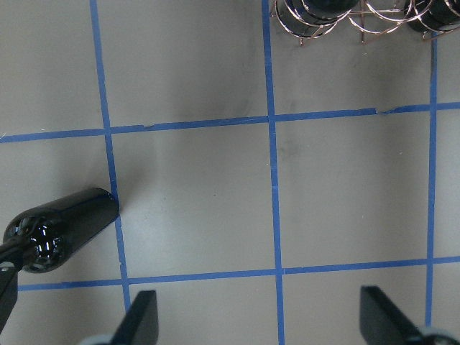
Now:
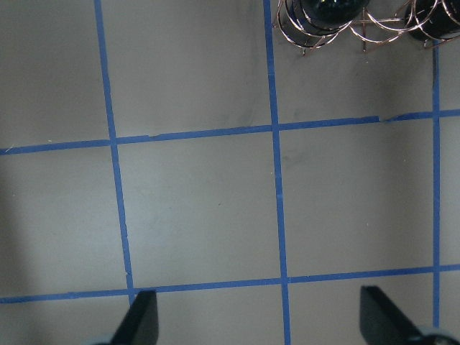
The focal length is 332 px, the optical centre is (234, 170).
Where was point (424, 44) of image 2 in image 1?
[423, 36]
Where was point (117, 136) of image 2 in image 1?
[111, 125]
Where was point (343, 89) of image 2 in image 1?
[341, 80]
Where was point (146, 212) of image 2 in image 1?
[141, 202]
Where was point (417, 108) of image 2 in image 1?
[415, 101]
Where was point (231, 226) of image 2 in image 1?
[226, 218]
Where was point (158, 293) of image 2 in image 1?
[154, 286]
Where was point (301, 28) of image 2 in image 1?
[299, 17]
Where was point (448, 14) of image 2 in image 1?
[448, 5]
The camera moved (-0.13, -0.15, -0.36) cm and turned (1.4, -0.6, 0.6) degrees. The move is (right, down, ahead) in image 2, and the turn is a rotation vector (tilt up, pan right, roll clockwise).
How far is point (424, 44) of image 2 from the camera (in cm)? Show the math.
Same point in image 1: (423, 36)
Lens distortion: small
With the camera's turn undone = (423, 36) rotated by (-1.4, 0.6, -0.6) degrees = (424, 43)
Disparity in y = 43 - 44 = -1 px, too small to triangulate
Depth by eye ≈ 47.4 cm
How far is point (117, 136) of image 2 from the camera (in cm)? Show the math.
Same point in image 1: (111, 125)
Lens distortion: small
With the camera's turn undone = (111, 125) rotated by (-1.4, 0.6, -0.6) degrees = (115, 135)
Disparity in x = 115 - 117 = -2 px, too small to triangulate
Depth by eye ≈ 49.8 cm
